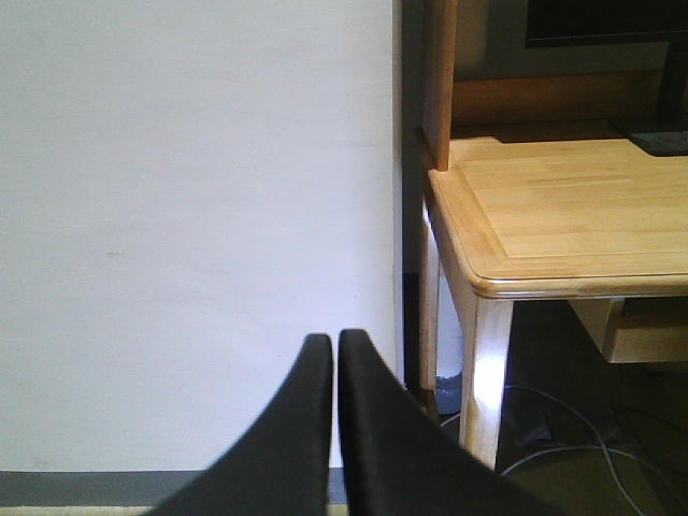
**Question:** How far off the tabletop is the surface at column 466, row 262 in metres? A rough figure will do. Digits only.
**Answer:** 0.00

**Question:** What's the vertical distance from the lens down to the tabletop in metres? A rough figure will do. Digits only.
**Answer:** 0.29

